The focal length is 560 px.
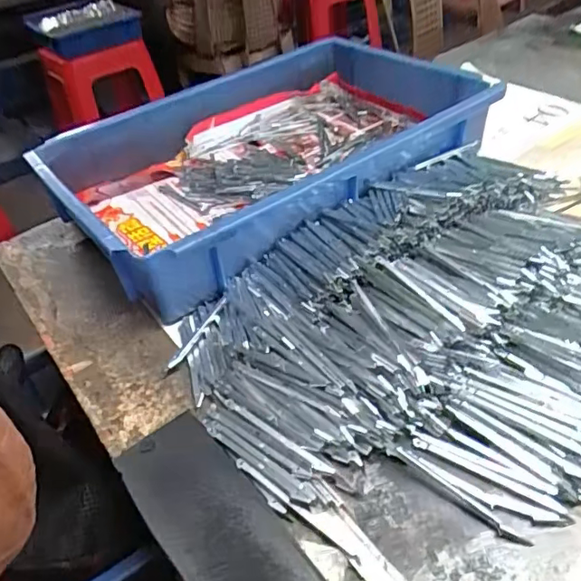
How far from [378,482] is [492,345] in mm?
128

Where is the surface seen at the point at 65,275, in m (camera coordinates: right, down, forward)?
(-0.223, -0.015, 0.552)

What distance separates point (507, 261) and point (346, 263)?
12.2 centimetres

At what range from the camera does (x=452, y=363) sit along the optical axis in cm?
37.0

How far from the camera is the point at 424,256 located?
45.0 cm

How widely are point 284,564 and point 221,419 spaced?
0.11 meters

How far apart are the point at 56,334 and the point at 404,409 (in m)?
0.30

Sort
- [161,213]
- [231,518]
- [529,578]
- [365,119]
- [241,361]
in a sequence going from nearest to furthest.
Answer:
[529,578]
[231,518]
[241,361]
[161,213]
[365,119]

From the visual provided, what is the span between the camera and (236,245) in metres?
0.46

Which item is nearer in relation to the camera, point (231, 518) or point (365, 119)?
point (231, 518)

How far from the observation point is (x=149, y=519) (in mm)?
321

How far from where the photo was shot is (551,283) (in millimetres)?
411

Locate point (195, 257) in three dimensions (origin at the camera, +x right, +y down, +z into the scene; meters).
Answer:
(-0.074, -0.026, 0.433)

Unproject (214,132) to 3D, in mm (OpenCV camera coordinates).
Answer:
(-97, -200, 705)

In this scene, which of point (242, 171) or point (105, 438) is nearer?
point (105, 438)

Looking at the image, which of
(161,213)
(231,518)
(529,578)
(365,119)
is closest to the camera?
(529,578)

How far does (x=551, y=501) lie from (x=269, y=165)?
449 millimetres

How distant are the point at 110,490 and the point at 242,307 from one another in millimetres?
175

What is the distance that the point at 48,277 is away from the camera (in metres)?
0.56

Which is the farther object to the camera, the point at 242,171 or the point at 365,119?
the point at 365,119

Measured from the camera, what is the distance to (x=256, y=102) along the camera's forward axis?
2.443ft

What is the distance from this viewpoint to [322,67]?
0.76m

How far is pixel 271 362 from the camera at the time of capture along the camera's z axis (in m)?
0.39
